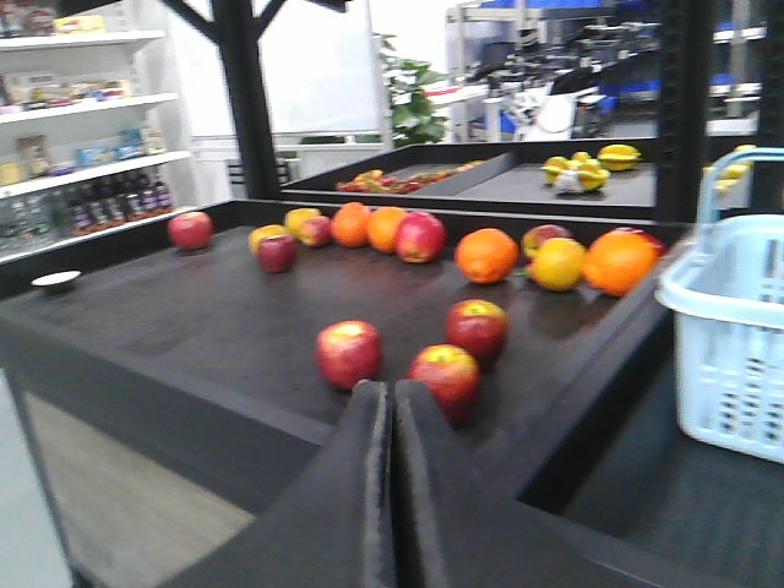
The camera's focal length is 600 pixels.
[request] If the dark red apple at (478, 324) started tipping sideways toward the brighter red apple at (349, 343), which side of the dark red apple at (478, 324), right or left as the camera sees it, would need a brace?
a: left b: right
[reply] a
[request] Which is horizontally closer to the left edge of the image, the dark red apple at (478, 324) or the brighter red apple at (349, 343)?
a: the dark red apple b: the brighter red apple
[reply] b
